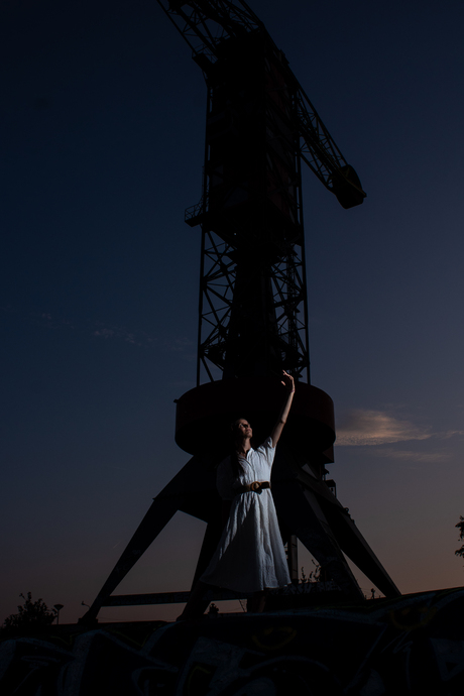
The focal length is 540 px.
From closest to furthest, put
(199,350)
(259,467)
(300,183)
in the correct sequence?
(259,467) < (199,350) < (300,183)

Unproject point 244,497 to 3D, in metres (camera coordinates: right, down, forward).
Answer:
(0.13, 1.57, 5.66)

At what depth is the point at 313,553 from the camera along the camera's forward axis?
1836 cm

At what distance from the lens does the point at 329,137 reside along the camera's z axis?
37.2 meters

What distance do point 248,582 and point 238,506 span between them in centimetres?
73

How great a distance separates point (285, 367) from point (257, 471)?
800 inches

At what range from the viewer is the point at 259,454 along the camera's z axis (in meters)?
5.90

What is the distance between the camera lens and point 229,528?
5586 millimetres

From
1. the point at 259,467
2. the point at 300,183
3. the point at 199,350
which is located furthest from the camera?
the point at 300,183

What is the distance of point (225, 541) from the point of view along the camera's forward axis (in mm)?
5551

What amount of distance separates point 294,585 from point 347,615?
15232mm

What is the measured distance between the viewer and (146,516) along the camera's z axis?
2203 centimetres

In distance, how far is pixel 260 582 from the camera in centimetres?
524

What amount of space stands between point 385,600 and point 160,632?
1.73 m

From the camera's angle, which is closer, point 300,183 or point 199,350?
point 199,350

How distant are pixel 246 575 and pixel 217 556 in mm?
363

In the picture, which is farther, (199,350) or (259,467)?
(199,350)

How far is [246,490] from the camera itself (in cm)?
568

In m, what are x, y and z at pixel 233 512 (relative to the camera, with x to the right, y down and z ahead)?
(0.02, 1.73, 5.66)

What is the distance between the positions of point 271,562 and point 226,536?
1.72 feet

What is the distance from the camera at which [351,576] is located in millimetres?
17719

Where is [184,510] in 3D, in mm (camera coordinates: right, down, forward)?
(-2166, 7364, 24391)
